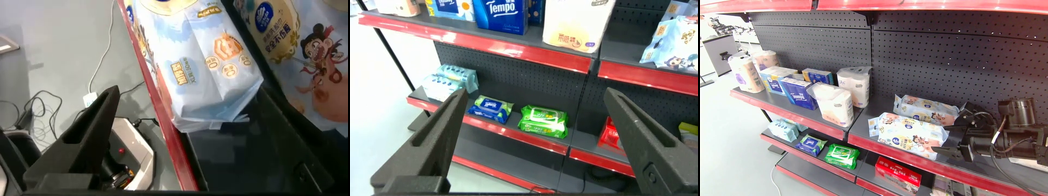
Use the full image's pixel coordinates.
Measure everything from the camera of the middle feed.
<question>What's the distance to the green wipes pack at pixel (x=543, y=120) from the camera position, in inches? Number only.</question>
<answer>27</answer>
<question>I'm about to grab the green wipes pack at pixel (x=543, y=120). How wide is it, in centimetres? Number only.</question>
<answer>11</answer>
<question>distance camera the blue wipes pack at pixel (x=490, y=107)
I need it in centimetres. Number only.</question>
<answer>77</answer>
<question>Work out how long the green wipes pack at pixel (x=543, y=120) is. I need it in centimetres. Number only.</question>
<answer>17</answer>
